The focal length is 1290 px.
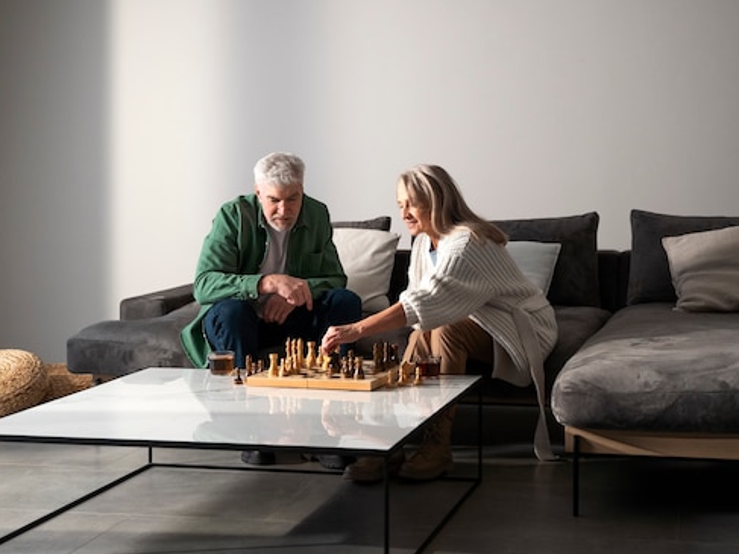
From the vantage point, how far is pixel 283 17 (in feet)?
18.9

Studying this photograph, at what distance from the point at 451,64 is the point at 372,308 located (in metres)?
1.36

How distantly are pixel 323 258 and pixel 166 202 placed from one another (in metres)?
1.90

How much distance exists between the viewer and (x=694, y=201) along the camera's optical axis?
5.38 m

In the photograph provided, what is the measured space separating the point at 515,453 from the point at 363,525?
109 centimetres

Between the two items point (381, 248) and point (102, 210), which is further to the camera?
point (102, 210)

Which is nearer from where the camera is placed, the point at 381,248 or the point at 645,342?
the point at 645,342

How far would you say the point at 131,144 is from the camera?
234 inches

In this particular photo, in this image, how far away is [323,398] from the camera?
3.23 metres

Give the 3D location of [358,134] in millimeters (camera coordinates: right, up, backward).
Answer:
(-47, 632, -5704)

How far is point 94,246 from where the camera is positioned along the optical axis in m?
6.03

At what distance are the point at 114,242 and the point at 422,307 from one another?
8.93ft

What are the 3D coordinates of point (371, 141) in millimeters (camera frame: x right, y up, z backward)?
(7, 597, -5690)

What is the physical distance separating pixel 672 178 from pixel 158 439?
327 cm

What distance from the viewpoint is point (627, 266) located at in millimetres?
5044

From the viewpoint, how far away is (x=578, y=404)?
325 centimetres

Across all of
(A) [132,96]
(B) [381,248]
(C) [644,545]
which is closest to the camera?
(C) [644,545]

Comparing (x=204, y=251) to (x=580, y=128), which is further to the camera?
(x=580, y=128)

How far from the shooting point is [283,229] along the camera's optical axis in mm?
4102

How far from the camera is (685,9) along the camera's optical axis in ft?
17.5

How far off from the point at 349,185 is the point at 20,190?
5.29 ft

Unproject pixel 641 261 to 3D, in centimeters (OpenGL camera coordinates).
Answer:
(102, 6, -488)

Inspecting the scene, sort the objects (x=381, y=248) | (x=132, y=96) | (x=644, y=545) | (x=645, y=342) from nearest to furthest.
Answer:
(x=644, y=545), (x=645, y=342), (x=381, y=248), (x=132, y=96)
